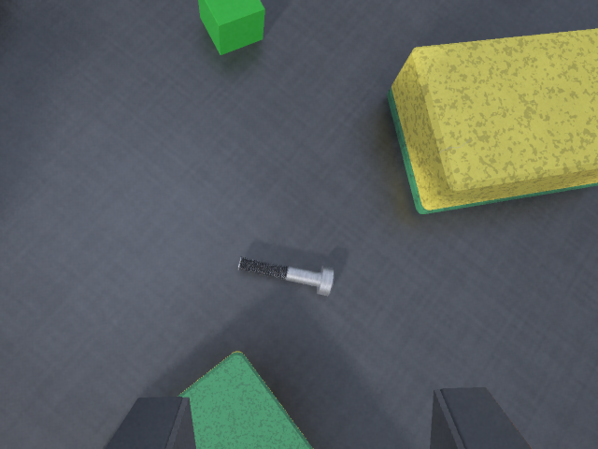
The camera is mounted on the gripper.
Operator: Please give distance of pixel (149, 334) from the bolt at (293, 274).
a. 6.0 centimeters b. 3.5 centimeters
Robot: a.
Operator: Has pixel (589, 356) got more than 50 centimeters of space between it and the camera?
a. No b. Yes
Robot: a.
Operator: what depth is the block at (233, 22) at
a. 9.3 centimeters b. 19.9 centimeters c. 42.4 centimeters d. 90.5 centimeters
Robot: b.
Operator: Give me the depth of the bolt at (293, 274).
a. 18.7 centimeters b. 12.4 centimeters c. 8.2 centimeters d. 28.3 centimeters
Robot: a.
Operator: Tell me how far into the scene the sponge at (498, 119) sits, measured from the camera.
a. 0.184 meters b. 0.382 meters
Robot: a.
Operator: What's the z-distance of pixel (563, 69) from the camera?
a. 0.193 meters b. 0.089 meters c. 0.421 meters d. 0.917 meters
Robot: a.
